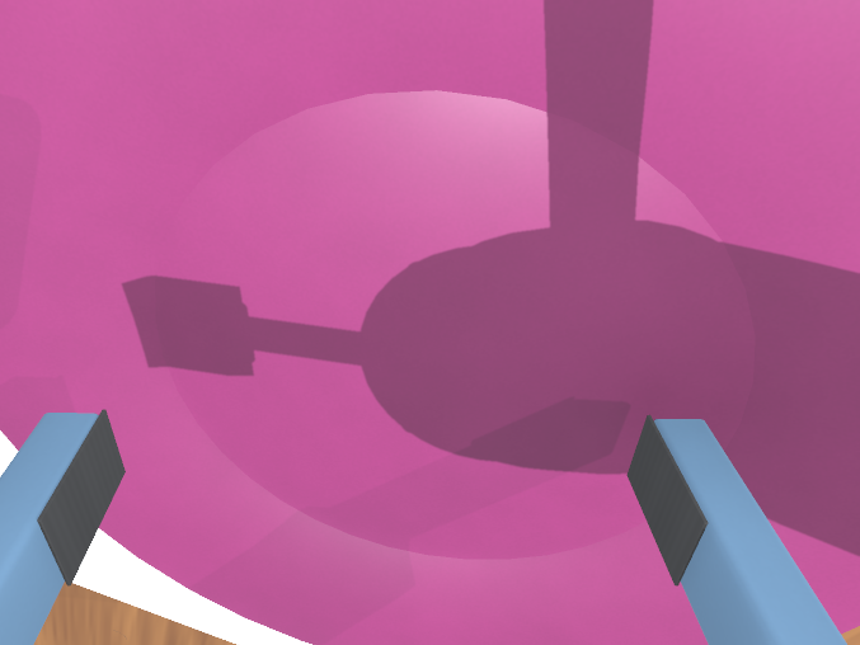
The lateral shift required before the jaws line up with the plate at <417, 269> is 0.3 inches right.
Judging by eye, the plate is 4.9 inches from the camera.
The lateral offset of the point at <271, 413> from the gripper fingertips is 1.2 inches left.
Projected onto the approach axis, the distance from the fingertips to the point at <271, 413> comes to 1.2 inches.
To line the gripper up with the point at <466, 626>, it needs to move 1.0 inches right.
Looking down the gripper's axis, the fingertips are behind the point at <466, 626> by 0.6 inches.
